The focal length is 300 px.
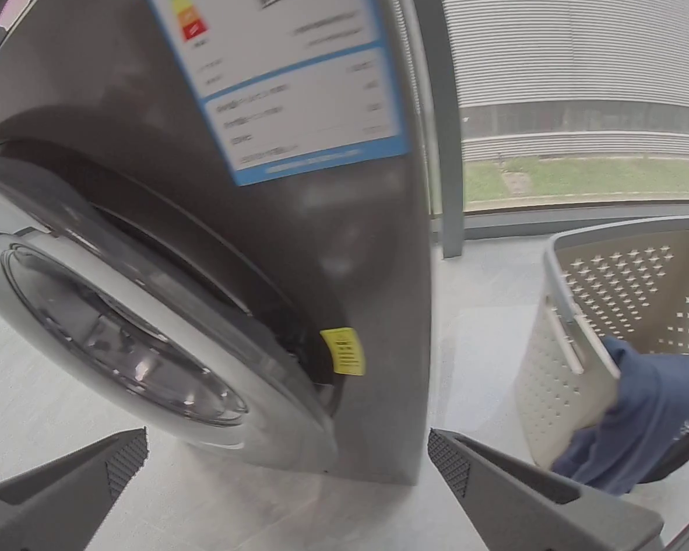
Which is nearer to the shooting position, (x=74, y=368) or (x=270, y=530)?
(x=74, y=368)

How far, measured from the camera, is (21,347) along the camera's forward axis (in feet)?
3.47

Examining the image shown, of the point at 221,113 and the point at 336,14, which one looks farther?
the point at 221,113

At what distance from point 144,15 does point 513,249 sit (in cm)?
101.7

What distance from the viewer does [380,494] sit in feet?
1.64

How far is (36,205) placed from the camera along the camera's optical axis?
0.08 m

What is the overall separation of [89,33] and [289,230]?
0.381 ft

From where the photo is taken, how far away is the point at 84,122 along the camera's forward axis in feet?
0.31

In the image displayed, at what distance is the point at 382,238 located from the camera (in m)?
0.13

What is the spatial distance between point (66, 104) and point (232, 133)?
86 millimetres

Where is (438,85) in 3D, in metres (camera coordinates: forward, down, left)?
(0.603, -0.410, -0.219)

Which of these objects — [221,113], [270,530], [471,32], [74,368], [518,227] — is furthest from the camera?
[518,227]

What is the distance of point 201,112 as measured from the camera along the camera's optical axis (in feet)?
0.31

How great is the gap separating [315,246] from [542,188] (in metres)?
1.04

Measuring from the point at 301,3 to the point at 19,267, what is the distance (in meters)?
0.36

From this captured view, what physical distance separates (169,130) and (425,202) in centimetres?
10.4

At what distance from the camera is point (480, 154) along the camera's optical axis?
0.86 m

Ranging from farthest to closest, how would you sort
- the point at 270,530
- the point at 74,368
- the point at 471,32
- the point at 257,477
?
the point at 471,32 → the point at 257,477 → the point at 270,530 → the point at 74,368

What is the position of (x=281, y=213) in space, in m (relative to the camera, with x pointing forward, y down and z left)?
(0.123, -0.026, 0.026)

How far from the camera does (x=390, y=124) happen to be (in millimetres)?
94

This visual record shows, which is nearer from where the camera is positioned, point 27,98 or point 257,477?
point 27,98

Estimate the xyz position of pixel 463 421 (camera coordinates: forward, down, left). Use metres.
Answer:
(0.577, 0.290, -0.250)

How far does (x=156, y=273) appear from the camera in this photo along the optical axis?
0.10m
